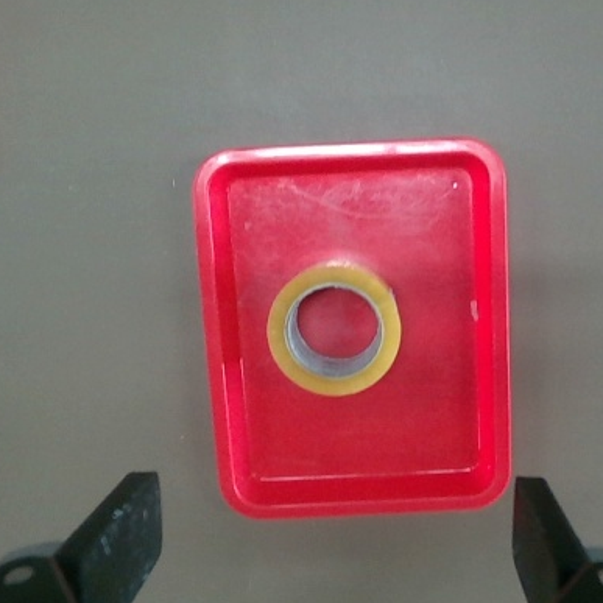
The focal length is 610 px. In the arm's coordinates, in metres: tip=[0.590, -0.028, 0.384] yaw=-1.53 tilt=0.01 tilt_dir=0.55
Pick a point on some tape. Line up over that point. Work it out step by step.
Tape: at (321, 374)
Spot straight below the gripper: (368, 299)
Error right in the picture ≈ -0.041 m
Error up in the picture ≈ -0.065 m
Picture right, in the arm's axes = (cos(yaw), sin(yaw)) = (cos(-1.53), sin(-1.53)) = (0.041, -0.999)
Picture up, in the arm's axes = (-sin(yaw), cos(yaw)) = (0.999, 0.041)
Move = error right * picture right + error up * picture up = -0.041 * (0.041, -0.999) + (-0.065) * (0.999, 0.041) = (-0.067, 0.038) m
Goal = tip + move = (0.590, -0.028) + (-0.067, 0.038) = (0.523, 0.010) m
Distance to move = sqrt((-0.067)^2 + 0.038^2) = 0.077 m
Lined up to begin with (within 0.02 m)? 0.077 >= 0.02, so no
